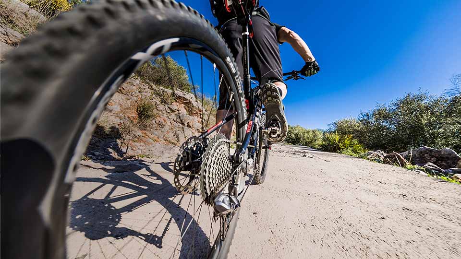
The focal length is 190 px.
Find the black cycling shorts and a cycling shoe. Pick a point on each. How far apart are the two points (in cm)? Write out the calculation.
Black cycling shorts: pixel (257, 51), depth ≈ 99.1 cm
Cycling shoe: pixel (274, 113), depth ≈ 91.4 cm
Offset across the image ≈ 34.5 cm
Depth offset = 99.1 - 91.4 = 7.7 cm
Distance = √(offset across the image² + depth offset²) = √(34.5² + 7.7²) = 35.3 cm
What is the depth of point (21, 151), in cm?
27.3
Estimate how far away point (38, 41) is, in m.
0.294
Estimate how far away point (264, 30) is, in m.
0.987
